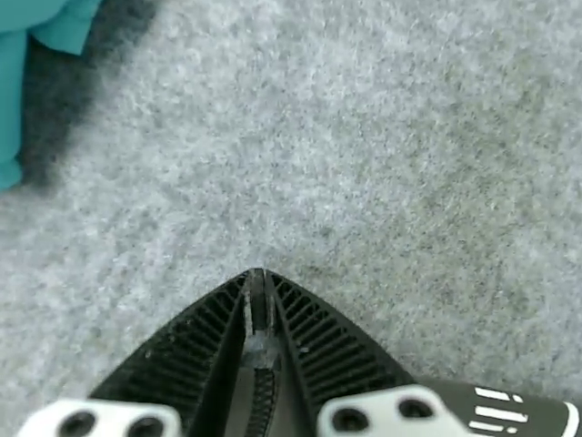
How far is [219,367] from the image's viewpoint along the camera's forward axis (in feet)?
0.305

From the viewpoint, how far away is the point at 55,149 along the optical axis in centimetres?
12.6

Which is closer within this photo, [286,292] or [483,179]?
[286,292]

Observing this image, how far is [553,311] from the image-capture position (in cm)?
14.9

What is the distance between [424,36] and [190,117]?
0.082 metres

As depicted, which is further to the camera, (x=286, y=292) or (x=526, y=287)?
(x=526, y=287)

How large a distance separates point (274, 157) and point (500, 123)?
8.0 cm

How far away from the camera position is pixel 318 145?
136 mm

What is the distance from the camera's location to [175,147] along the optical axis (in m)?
0.130

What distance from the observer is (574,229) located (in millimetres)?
149

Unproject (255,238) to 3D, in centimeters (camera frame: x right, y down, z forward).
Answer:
(-0.8, 0.8, 13.5)

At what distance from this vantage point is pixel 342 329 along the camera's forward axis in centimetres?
9.8

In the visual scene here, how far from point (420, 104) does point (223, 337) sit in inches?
3.90

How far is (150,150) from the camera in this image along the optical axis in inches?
5.10

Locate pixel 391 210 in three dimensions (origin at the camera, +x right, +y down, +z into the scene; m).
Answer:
(0.038, -0.001, 0.140)

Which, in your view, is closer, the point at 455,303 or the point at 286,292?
the point at 286,292

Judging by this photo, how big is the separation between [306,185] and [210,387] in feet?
0.236

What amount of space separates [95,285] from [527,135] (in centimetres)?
15.3

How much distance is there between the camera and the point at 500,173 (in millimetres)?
145

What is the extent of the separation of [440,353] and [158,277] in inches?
3.92

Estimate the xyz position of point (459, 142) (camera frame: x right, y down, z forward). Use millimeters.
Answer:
(61, -24, 142)
